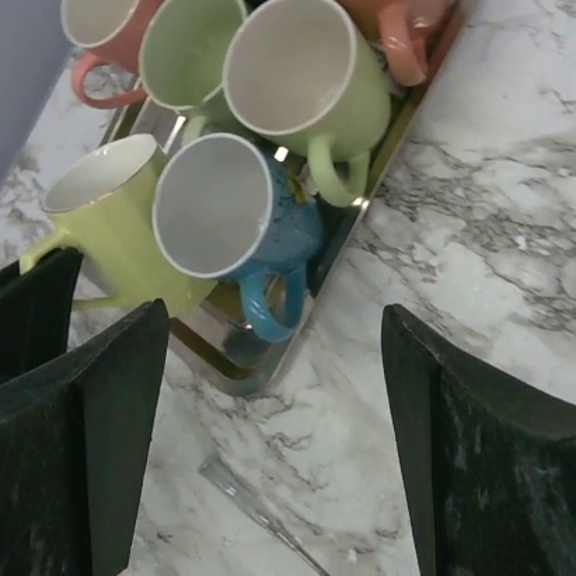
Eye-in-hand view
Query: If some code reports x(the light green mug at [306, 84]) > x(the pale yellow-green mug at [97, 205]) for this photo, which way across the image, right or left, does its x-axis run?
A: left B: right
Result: B
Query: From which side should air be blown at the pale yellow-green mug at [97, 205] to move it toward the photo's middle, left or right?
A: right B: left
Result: B
